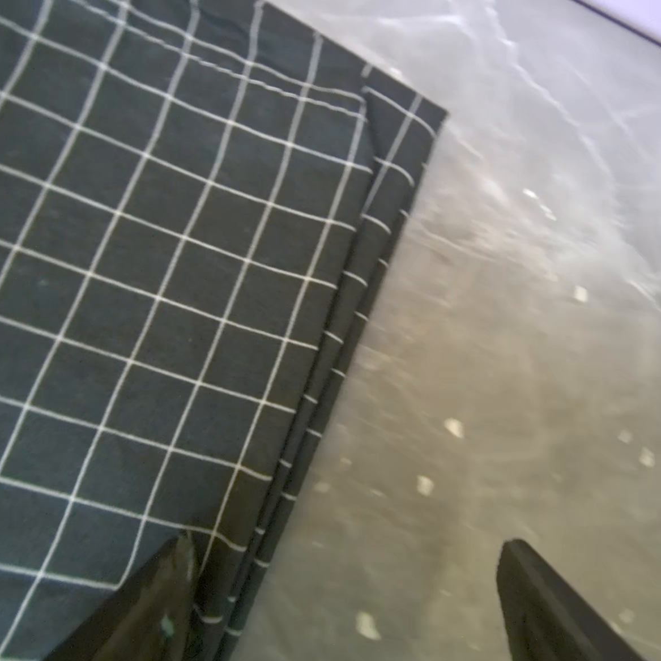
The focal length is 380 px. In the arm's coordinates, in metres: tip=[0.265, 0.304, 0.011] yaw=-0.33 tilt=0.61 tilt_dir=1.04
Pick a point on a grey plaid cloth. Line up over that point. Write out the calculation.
Grey plaid cloth: pixel (101, 194)
Spot straight below the gripper: (338, 552)
Error right in the picture ~ -0.063 m
Error up in the picture ~ 0.086 m
Picture right, in the arm's axes = (cos(yaw), sin(yaw)) = (cos(-0.33), sin(-0.33)) = (0.946, -0.324)
Picture up, in the arm's axes = (-sin(yaw), cos(yaw)) = (0.324, 0.946)
Move = error right * picture right + error up * picture up = -0.063 * (0.946, -0.324) + 0.086 * (0.324, 0.946) = (-0.032, 0.102) m
Target = tip + move = (0.265, 0.304) + (-0.032, 0.102) = (0.233, 0.406) m
Distance to move = sqrt((-0.032)**2 + 0.102**2) = 0.107 m
Lined up before moving (within 0.02 m)? 0.107 >= 0.02, so no
